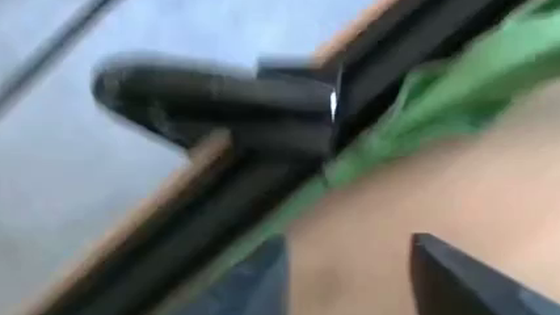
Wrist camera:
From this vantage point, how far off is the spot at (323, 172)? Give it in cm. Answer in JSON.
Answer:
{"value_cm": 13.3}
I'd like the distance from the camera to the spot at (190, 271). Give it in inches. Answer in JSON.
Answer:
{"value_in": 5.8}
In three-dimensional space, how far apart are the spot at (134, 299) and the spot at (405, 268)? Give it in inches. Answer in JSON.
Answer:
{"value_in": 3.6}
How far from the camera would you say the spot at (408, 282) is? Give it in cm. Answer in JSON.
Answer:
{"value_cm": 12.4}
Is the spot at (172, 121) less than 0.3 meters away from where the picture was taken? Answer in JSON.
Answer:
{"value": true}
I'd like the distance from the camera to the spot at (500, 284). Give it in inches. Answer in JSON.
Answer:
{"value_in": 2.8}
